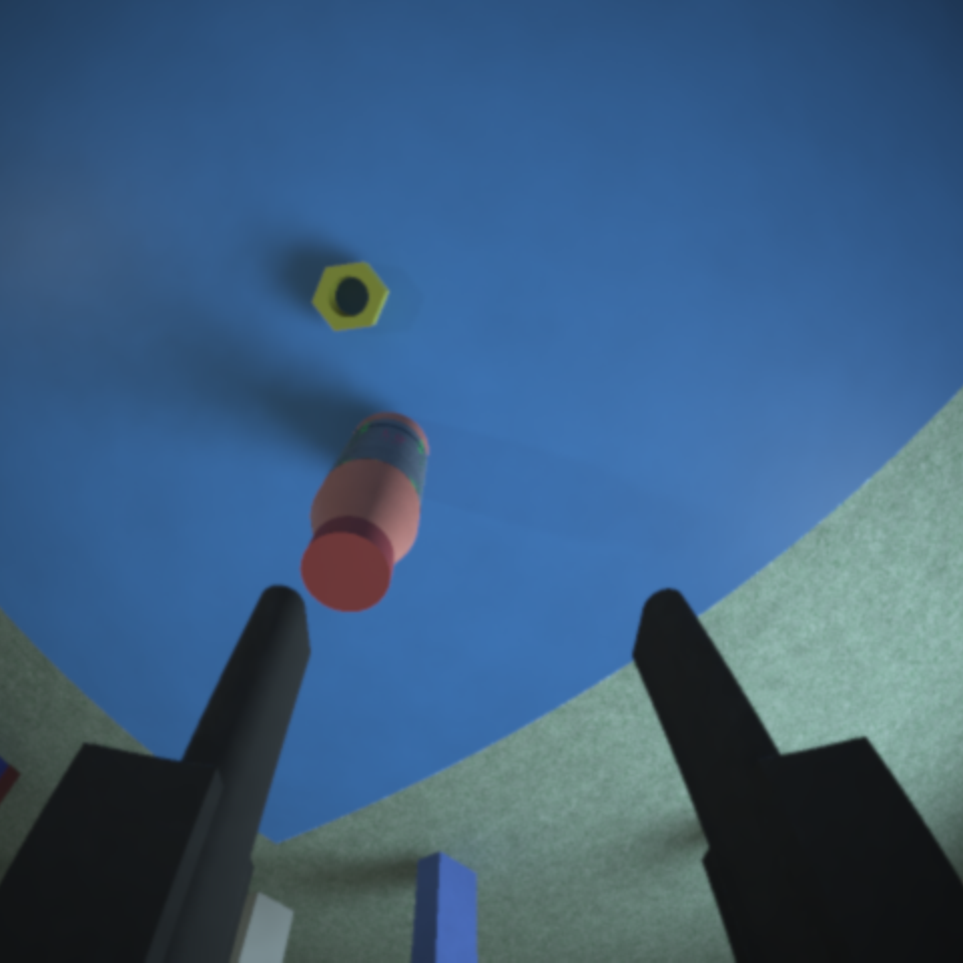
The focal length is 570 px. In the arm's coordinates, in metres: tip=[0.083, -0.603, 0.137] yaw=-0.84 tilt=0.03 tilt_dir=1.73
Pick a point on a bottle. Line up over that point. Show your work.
Bottle: pixel (366, 512)
Spot straight below the gripper: (461, 396)
Error right in the picture ≈ -0.034 m
Error up in the picture ≈ -0.017 m
Picture right, in the arm's axes = (cos(yaw), sin(yaw)) = (cos(-0.84), sin(-0.84)) = (0.667, -0.745)
Picture up, in the arm's axes = (-sin(yaw), cos(yaw)) = (0.745, 0.667)
Move = error right · picture right + error up · picture up = -0.034 · (0.667, -0.745) + (-0.017) · (0.745, 0.667) = (-0.035, 0.014) m
New position = tip + move = (0.083, -0.603) + (-0.035, 0.014) = (0.048, -0.589) m
Distance to move = √((-0.035)² + 0.014²) = 0.038 m
Lined up to begin with (within 0.02 m)? 0.038 ≥ 0.02, so no
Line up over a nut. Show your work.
Nut: pixel (330, 303)
Spot straight below the gripper: (461, 396)
Error right in the picture ≈ -0.066 m
Error up in the picture ≈ 0.050 m
Picture right, in the arm's axes = (cos(yaw), sin(yaw)) = (cos(-0.84), sin(-0.84)) = (0.667, -0.745)
Picture up, in the arm's axes = (-sin(yaw), cos(yaw)) = (0.745, 0.667)
Move = error right · picture right + error up · picture up = -0.066 · (0.667, -0.745) + 0.050 · (0.745, 0.667) = (-0.007, 0.083) m
New position = tip + move = (0.083, -0.603) + (-0.007, 0.083) = (0.076, -0.520) m
Distance to move = √((-0.007)² + 0.083²) = 0.083 m
Lined up to begin with (within 0.02 m)? 0.083 ≥ 0.02, so no
